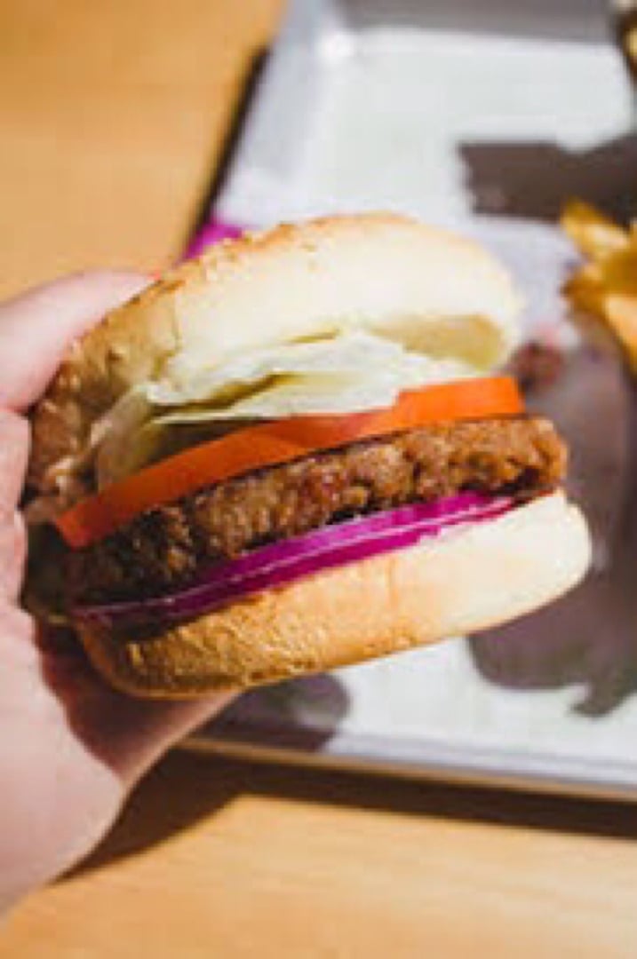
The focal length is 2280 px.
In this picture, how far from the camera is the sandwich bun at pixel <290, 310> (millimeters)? ~448 mm.
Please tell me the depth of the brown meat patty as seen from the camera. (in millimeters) ~442 mm.
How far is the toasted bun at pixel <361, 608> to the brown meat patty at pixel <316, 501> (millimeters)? ~23 mm.
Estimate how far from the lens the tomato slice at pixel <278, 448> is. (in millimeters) ~443 mm.
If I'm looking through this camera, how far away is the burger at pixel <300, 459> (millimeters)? ~447 mm.
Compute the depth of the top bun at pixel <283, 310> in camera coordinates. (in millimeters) ~447 mm.
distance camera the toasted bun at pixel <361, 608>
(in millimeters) ~438 mm.
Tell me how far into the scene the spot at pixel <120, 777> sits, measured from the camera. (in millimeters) ~491 mm.
